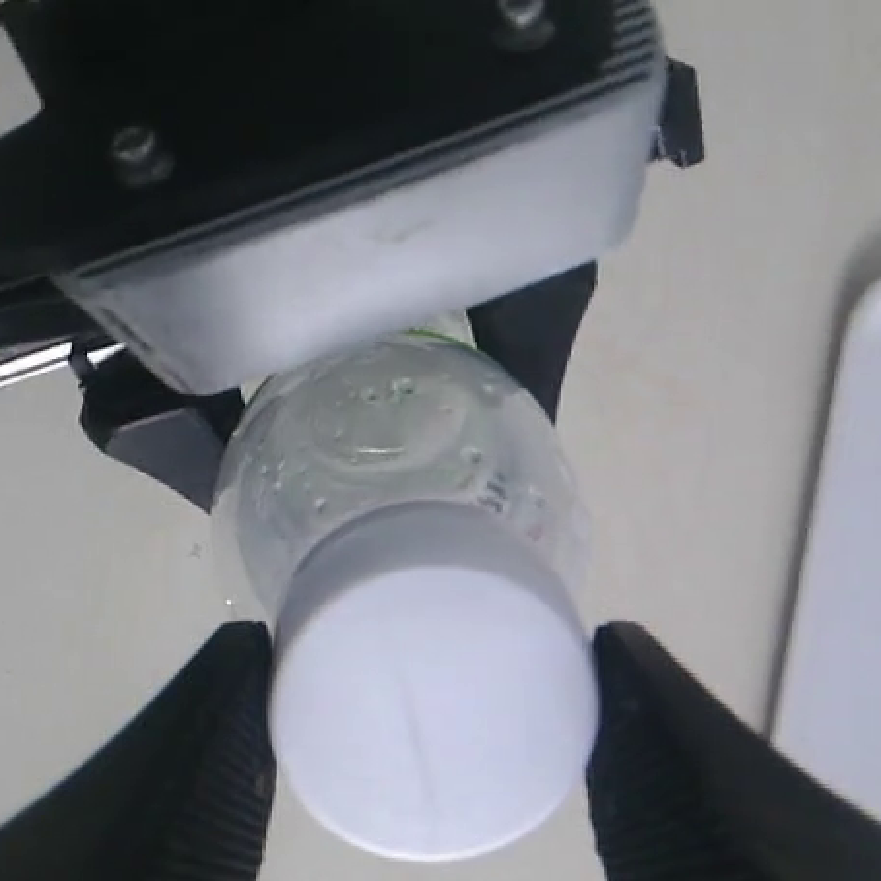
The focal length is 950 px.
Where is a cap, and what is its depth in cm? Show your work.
Location: (435, 687)
Edges: (433, 505), (433, 860)
Span in the image = 860 - 505 = 355 px
Real span ≈ 4.1 cm
Distance = focal length × real span / span in the image = 950 × 4.1 / 355 = 11.0 cm
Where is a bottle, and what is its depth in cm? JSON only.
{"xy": [400, 522], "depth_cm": 11.9}
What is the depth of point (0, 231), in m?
0.105
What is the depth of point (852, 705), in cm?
37.4
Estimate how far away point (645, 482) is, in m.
0.357
